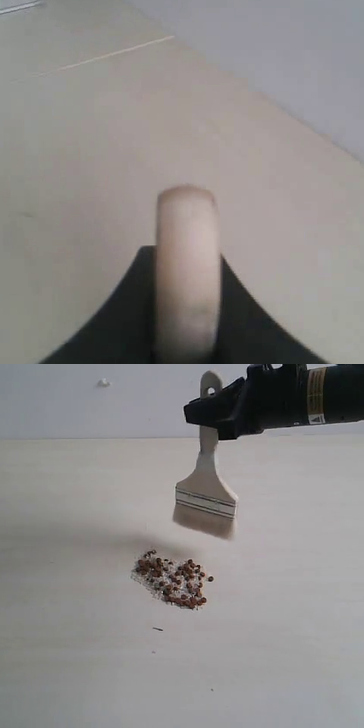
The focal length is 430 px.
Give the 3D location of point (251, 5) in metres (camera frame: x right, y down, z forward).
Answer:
(0.092, -0.233, 0.561)

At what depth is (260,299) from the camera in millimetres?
373

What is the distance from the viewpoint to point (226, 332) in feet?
0.26

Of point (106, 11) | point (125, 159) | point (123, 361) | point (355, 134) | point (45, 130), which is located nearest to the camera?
point (123, 361)

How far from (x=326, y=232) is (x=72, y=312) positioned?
9.67 inches

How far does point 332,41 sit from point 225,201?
20.6cm

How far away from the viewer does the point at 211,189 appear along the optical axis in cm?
48.6

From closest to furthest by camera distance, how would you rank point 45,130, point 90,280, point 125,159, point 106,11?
point 90,280
point 125,159
point 45,130
point 106,11

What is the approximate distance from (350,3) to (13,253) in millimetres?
417

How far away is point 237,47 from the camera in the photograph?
24.99 inches

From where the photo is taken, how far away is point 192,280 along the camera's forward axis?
8.1 cm

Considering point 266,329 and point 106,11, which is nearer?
point 266,329

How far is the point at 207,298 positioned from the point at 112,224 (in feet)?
1.27

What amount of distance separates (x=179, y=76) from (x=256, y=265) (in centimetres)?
40.2

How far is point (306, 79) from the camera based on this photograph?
0.52 m

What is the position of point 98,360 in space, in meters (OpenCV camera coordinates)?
(-0.013, 0.027, 0.068)

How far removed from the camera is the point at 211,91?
655 mm

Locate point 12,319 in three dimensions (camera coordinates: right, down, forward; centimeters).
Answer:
(-14.8, 12.0, 38.4)

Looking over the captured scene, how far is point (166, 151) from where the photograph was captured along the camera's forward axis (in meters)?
0.55

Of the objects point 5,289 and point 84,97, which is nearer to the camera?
point 5,289

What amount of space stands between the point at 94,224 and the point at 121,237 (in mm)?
38

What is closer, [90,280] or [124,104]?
[90,280]

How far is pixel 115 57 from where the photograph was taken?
2.598ft
